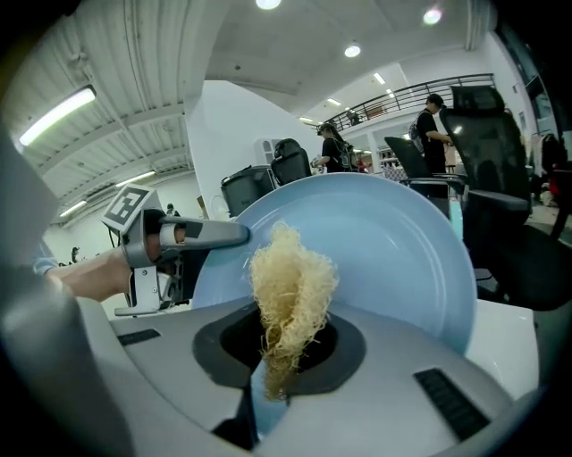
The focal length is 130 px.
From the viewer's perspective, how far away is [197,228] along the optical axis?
0.436ft

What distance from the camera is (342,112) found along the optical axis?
4485 millimetres

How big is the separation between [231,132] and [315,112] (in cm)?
567.7

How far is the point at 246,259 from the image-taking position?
168 mm

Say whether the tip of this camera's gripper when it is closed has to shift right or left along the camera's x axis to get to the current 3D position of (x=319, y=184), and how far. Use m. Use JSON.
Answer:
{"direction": "right", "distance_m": 0.053}

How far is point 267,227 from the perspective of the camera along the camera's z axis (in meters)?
0.181

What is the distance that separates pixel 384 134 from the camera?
3.444 m

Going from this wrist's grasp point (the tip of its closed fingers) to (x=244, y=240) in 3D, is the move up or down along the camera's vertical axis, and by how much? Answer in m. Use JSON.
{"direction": "up", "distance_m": 0.037}

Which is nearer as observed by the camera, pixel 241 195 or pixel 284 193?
pixel 284 193

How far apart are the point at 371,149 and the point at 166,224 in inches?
226.56

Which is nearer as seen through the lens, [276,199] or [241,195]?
[276,199]

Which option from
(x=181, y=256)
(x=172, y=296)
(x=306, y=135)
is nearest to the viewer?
(x=172, y=296)

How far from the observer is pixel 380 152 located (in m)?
3.755

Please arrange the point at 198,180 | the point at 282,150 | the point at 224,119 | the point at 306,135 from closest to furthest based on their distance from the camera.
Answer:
the point at 282,150 → the point at 198,180 → the point at 224,119 → the point at 306,135

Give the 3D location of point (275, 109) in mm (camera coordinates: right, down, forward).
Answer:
(-232, -2936, 2689)

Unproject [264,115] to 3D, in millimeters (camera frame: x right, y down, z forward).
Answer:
(-480, -2576, 2538)

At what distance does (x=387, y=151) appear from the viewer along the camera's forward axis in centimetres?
358.1

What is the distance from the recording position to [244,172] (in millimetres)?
1302

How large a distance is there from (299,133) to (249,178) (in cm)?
284.1

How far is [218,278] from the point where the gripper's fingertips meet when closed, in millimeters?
93

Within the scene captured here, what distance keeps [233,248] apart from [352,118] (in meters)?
6.599

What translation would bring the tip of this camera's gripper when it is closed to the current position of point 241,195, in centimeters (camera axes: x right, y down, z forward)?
(-46.4, -40.2, 129.8)

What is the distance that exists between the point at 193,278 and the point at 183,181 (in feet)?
16.771

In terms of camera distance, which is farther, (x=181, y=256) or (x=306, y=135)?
(x=306, y=135)

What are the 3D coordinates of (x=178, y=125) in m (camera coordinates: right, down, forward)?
(-2.046, -1.972, 1.794)

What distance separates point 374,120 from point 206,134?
5257mm

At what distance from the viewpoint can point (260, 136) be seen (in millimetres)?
2563
